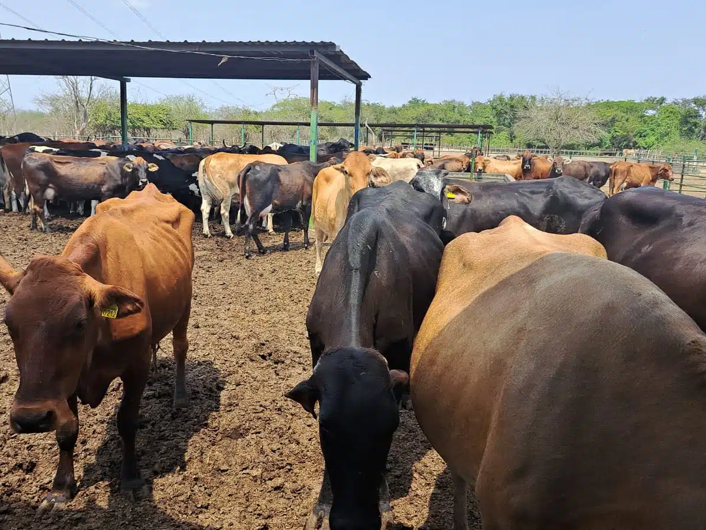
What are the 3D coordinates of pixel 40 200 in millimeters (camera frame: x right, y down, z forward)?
(-7183, -1476, 12606)

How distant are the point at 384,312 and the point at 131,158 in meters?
12.9

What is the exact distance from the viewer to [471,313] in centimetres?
275

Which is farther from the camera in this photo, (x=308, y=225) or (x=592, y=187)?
(x=308, y=225)

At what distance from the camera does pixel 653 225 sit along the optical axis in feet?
14.8

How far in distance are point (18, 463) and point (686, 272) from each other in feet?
15.3

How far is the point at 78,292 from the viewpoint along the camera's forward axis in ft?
9.40

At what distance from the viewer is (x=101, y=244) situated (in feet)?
11.5

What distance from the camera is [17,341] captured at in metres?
2.76

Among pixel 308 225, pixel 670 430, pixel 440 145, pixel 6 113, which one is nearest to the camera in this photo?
pixel 670 430

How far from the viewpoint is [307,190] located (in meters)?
12.5

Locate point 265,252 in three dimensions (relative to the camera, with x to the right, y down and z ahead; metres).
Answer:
(-1.76, -0.25, 11.33)

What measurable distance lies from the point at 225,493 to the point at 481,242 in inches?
90.0

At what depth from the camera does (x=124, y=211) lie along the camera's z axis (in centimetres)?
458

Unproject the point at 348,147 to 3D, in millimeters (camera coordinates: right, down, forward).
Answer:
(-239, -5264, 25646)

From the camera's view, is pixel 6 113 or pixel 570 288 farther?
pixel 6 113

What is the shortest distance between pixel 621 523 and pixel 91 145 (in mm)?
21087

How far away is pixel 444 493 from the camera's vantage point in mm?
3777

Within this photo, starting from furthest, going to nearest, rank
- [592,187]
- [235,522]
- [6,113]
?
[6,113], [592,187], [235,522]

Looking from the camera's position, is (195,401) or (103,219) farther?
(195,401)

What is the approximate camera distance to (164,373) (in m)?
5.48

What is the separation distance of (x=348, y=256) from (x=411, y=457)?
1.80 metres

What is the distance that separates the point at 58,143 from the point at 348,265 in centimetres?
1864
